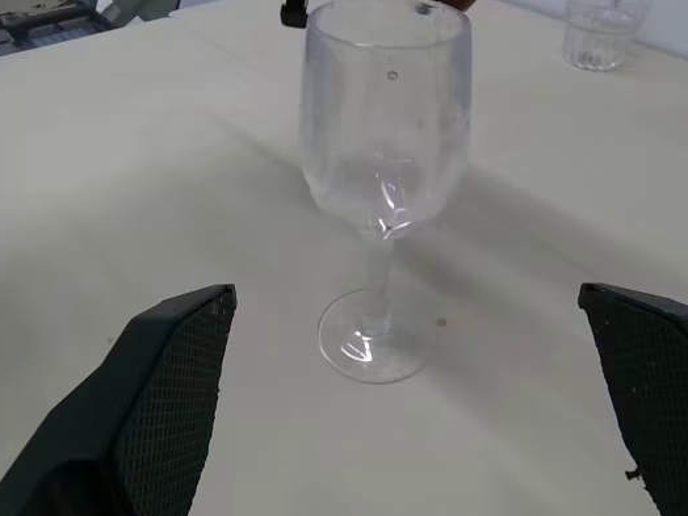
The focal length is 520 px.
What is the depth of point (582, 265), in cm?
34.3
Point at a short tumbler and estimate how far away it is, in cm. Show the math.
Pixel: (607, 21)
Endpoints: (565, 17), (637, 29)
Apparent size = sqrt((637 - 565)^2 + (29 - 17)^2) = 73 px
Physical size: about 7.4 cm
Distance = focal length * physical size / apparent size = 520 * 7.4 / 73 = 52.7 cm
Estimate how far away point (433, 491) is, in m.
0.236
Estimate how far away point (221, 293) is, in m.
0.098
